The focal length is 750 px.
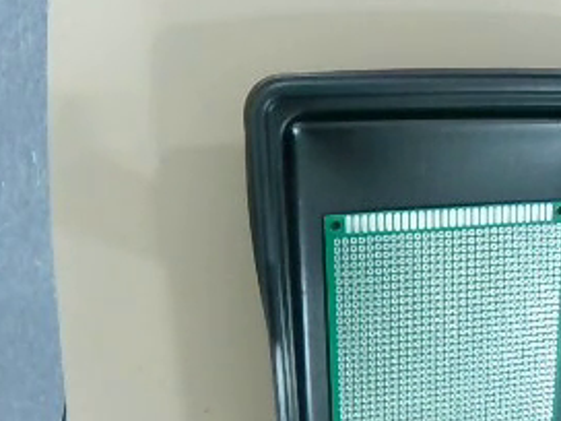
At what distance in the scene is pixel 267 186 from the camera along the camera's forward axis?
18.7 centimetres

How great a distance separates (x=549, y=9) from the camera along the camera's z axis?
0.22 m

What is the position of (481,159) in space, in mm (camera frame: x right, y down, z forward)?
(61, -16, 221)

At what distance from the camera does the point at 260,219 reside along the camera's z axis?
0.19 metres

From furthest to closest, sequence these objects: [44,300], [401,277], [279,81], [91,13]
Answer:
[44,300] → [401,277] → [91,13] → [279,81]

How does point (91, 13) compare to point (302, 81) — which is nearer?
point (302, 81)

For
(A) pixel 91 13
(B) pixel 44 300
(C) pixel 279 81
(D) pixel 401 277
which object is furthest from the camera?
(B) pixel 44 300

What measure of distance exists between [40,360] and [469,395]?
1.01 m

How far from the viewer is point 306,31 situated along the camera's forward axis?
8.38 inches

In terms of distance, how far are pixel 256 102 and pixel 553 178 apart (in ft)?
0.34

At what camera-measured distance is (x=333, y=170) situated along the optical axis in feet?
0.71

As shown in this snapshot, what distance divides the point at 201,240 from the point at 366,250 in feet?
0.16

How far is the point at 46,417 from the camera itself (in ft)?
3.77

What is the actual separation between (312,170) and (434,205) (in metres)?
0.04

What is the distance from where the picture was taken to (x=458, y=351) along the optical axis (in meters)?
0.23

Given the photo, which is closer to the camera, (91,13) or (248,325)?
(91,13)

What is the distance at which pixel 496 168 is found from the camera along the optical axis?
0.730ft

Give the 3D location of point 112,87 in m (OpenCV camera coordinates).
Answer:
(-0.049, -0.036, 0.210)

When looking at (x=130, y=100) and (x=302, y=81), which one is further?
(x=130, y=100)

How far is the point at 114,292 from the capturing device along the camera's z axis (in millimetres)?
221

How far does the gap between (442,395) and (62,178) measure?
0.455ft

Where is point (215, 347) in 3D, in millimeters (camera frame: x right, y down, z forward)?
(-20, 42, 227)

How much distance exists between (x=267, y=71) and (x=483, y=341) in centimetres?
11.0
